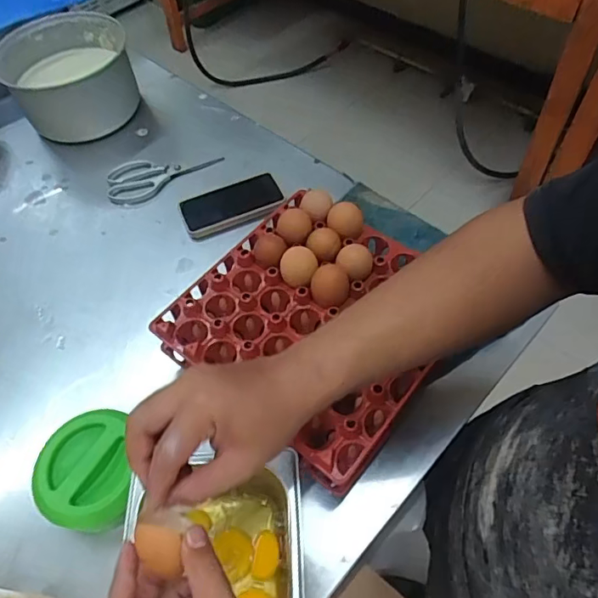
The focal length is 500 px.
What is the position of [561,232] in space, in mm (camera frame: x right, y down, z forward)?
(193, -49, 367)

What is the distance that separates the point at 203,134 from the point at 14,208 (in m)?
0.340

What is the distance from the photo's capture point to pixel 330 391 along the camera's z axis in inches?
14.17

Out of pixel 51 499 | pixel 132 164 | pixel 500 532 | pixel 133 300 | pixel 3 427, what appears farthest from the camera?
pixel 132 164

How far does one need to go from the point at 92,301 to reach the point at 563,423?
0.624m

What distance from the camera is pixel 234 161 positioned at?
860mm

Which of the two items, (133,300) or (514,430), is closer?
(514,430)

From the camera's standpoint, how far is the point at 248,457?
339 mm

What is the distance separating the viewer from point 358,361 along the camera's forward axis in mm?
363

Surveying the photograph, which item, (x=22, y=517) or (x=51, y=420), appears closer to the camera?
(x=22, y=517)

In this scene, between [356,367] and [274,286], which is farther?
[274,286]

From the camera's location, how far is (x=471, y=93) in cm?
220.8

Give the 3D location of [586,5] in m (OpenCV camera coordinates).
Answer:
(0.686, -0.700, 1.188)

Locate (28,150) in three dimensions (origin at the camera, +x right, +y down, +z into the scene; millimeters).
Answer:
(-490, -268, 902)

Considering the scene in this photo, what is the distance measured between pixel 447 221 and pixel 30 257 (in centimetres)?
167.1

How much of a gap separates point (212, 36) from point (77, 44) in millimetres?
1831

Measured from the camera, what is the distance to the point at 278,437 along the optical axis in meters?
0.348

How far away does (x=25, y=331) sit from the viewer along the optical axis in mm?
697

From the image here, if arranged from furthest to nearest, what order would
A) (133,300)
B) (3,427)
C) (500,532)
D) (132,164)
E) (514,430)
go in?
(132,164) > (133,300) > (3,427) > (514,430) > (500,532)

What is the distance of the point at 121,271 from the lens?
0.755m

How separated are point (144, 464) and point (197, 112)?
73.7 cm

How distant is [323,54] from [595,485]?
265.7 cm

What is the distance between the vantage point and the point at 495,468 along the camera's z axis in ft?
1.317
